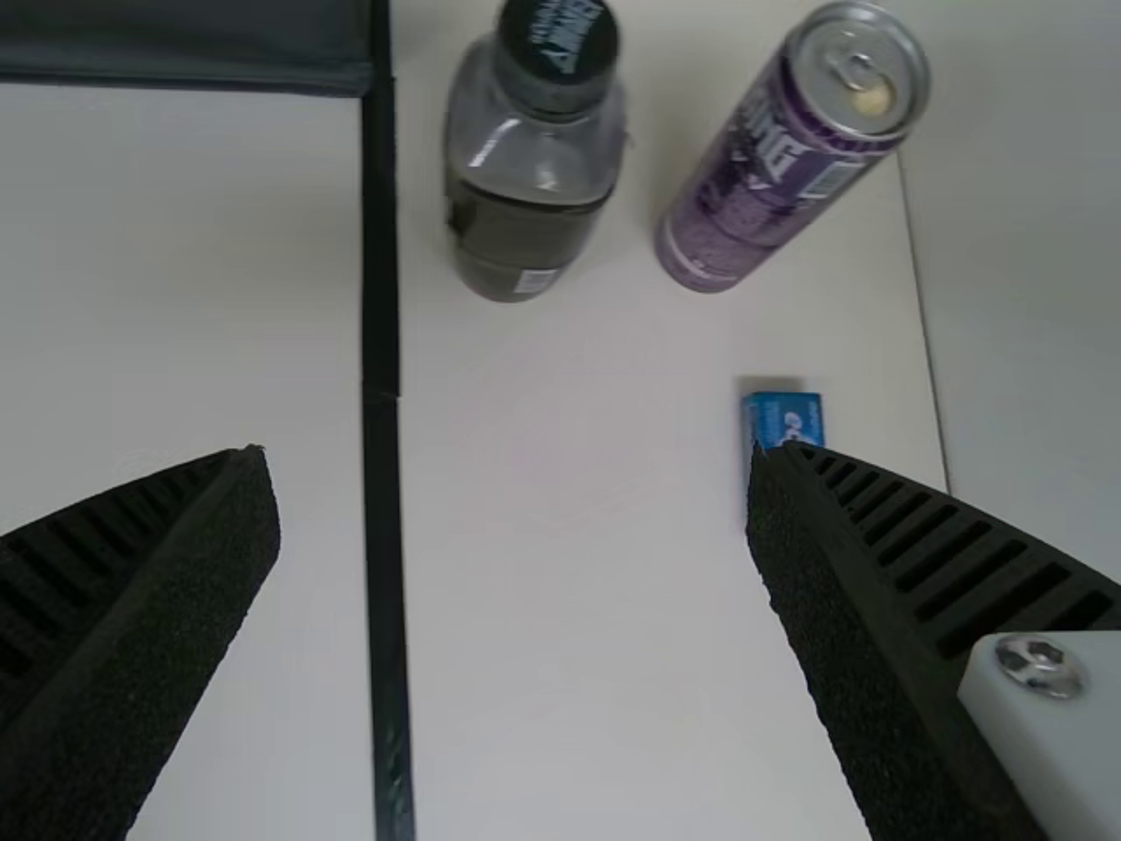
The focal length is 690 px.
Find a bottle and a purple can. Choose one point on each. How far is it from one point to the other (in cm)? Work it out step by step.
Bottle: pixel (535, 130), depth ≈ 23.2 cm
Purple can: pixel (843, 91), depth ≈ 24.2 cm
Gap across the image ≈ 11.1 cm
Depth gap = 24.2 − 23.2 = 1.0 cm
Total distance = √(gap across the image² + depth gap²) = √(11.1² + 1.0²) = 11.1 cm
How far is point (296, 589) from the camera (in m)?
0.322
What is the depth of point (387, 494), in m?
0.338
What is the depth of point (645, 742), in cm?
33.9
